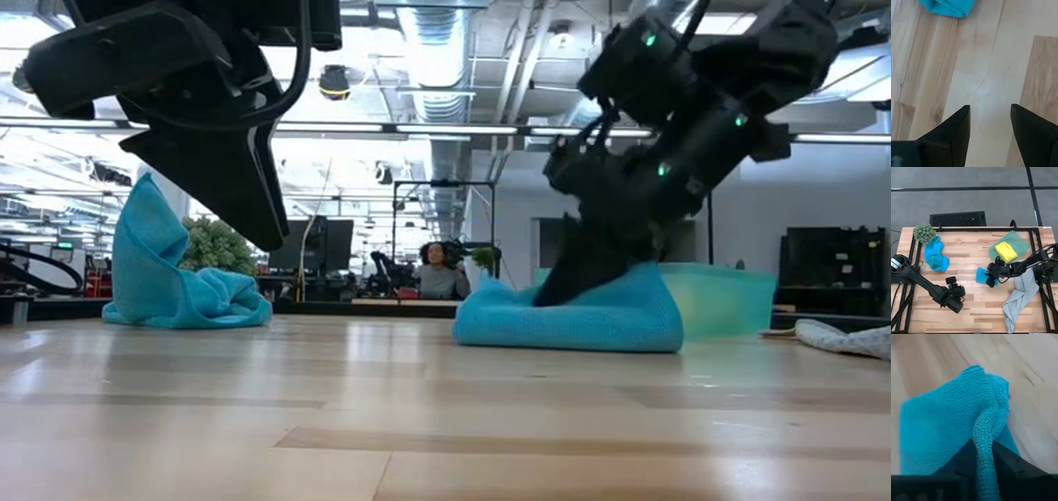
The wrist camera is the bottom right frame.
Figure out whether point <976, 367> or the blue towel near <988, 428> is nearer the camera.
The blue towel near <988, 428>.
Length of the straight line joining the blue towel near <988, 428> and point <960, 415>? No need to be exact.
3cm.
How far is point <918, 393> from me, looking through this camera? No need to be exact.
16cm.
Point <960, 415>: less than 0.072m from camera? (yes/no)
No.
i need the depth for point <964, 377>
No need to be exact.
13cm.
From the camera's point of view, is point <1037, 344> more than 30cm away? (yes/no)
No.
